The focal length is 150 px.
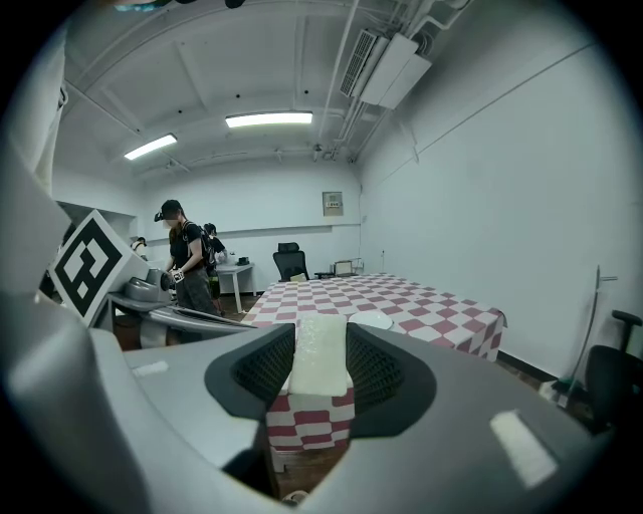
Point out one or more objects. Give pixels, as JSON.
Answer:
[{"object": "food", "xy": [319, 361]}]

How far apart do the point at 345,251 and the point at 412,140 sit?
2396 mm

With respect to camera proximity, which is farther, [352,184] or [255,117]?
[352,184]

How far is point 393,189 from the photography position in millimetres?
2153

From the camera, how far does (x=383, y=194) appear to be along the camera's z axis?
95.59 inches

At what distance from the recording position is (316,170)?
3140 mm

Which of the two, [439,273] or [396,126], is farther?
[396,126]

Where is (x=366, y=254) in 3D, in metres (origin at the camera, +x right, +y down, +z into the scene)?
(0.956, 0.047, 3.213)

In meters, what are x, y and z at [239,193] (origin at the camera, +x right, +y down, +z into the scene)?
(-1.757, -1.265, 2.914)

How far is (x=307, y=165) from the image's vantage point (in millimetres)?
3106

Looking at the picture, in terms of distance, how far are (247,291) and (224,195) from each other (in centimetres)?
217.1

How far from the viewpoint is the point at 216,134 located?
2.10m

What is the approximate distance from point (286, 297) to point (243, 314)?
6.310 feet

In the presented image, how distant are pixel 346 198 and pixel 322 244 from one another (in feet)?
3.82

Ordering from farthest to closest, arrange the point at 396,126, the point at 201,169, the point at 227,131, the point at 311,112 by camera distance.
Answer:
1. the point at 201,169
2. the point at 227,131
3. the point at 396,126
4. the point at 311,112

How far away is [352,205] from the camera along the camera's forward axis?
10.785ft

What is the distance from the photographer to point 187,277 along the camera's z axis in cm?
104.4

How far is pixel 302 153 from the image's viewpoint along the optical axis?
2.98m
